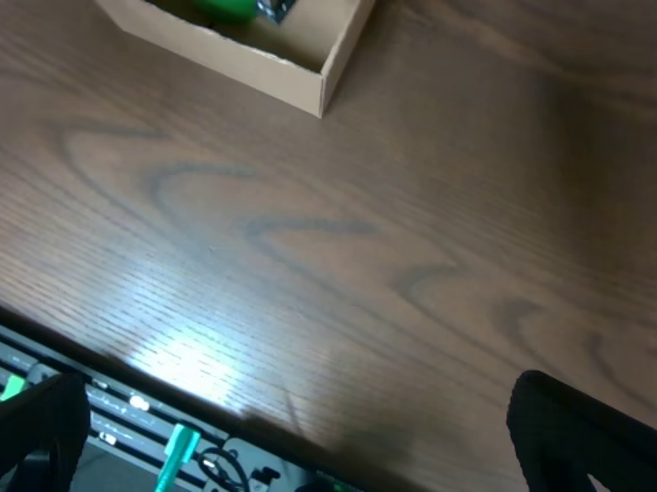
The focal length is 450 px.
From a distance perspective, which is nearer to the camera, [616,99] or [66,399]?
[66,399]

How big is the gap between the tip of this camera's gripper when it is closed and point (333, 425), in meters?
0.319

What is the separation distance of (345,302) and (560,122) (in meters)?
0.238

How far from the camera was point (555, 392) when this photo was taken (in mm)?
83

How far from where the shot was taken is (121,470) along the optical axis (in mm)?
377

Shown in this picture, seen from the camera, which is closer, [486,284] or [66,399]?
[66,399]

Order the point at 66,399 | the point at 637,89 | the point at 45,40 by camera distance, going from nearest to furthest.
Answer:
the point at 66,399 → the point at 45,40 → the point at 637,89

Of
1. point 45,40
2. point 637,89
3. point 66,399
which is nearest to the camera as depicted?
point 66,399

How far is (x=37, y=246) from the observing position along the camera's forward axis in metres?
0.373

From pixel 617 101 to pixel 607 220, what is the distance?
0.101 meters

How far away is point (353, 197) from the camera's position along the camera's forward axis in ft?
1.258

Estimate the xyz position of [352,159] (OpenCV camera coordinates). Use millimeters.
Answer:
(20, -74, 383)

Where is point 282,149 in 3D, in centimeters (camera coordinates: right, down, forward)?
(-4.0, -8.3, 38.0)

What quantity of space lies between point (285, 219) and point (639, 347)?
0.323 m

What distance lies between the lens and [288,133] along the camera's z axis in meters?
0.379

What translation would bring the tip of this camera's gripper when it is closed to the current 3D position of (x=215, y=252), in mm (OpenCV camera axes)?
(-91, -29, 285)

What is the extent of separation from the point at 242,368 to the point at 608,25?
0.427 metres

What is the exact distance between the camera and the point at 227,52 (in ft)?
0.996

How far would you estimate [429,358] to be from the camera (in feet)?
1.282

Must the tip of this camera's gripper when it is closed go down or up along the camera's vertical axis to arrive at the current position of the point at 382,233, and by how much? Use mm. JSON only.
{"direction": "up", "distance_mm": 46}

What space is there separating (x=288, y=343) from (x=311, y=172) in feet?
0.489

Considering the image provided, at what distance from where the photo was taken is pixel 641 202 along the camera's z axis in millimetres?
394

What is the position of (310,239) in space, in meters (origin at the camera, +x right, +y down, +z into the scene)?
(-0.017, -0.005, 0.383)

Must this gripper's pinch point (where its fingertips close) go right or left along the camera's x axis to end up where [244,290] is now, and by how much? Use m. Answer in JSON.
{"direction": "left", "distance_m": 0.066}

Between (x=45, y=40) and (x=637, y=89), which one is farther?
(x=637, y=89)

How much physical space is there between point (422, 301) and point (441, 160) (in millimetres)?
122

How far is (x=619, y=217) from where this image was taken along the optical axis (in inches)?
15.50
